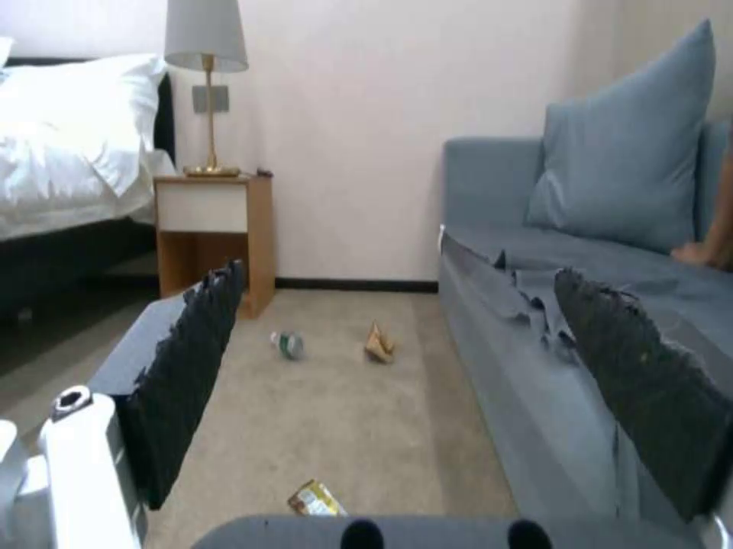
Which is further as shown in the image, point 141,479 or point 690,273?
point 690,273

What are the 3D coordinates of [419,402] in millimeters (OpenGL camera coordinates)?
(149, -272, -1057)

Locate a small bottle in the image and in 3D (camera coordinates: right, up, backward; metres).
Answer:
[289, 345], at (-0.260, -0.174, -1.233)

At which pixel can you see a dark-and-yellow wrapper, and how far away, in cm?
[313, 499], 71.7 cm

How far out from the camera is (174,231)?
4.950ft

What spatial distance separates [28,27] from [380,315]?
6.388ft

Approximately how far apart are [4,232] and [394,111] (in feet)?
4.778

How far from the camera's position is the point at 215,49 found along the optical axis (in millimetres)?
1441

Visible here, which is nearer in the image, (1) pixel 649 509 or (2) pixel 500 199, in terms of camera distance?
(1) pixel 649 509

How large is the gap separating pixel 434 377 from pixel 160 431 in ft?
3.790

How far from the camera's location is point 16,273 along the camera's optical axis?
1006mm

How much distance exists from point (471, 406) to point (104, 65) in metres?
1.863

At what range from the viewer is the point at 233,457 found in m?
0.836

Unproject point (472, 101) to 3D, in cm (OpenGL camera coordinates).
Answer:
(50.2, 62.9, -176.9)

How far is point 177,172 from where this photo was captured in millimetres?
1844

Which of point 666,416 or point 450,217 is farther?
point 450,217

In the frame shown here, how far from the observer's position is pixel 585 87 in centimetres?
172.9

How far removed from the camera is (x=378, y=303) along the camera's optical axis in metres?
1.777

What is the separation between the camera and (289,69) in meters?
1.796
